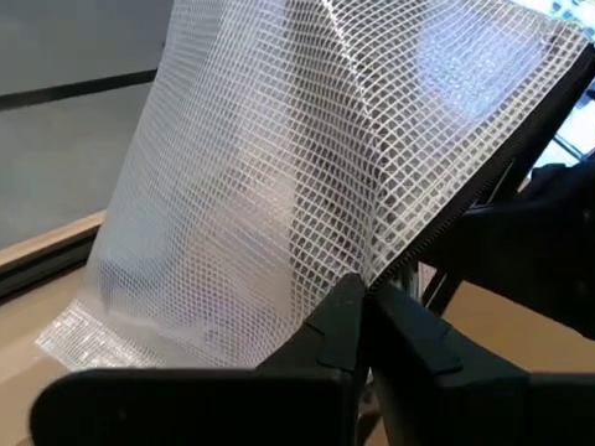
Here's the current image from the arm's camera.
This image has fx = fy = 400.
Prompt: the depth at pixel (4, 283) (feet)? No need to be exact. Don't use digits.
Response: One foot.

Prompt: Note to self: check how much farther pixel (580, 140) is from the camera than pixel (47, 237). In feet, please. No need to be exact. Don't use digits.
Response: Eight feet.

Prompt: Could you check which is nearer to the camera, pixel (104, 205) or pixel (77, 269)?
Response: Pixel (77, 269).

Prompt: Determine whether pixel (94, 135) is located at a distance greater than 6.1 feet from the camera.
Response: No.

